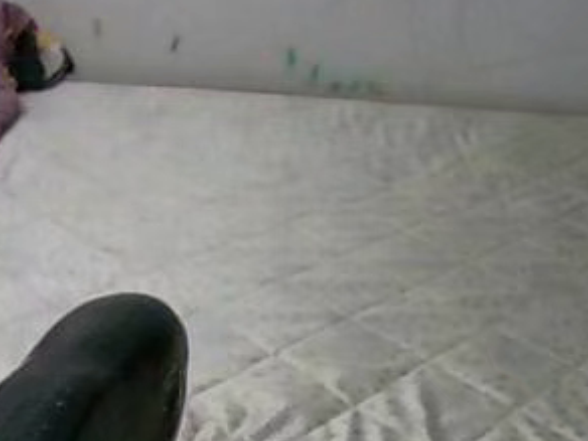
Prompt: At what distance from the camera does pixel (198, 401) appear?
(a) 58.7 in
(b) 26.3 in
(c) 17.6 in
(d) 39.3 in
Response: b

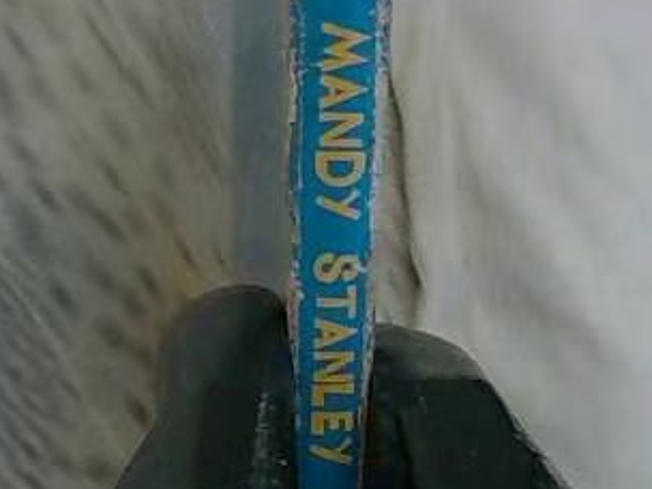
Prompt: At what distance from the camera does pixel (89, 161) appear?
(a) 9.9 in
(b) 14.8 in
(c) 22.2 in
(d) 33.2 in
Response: a

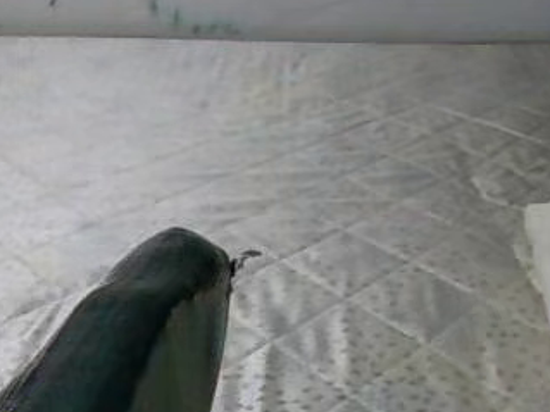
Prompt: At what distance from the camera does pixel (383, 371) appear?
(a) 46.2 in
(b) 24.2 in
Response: b

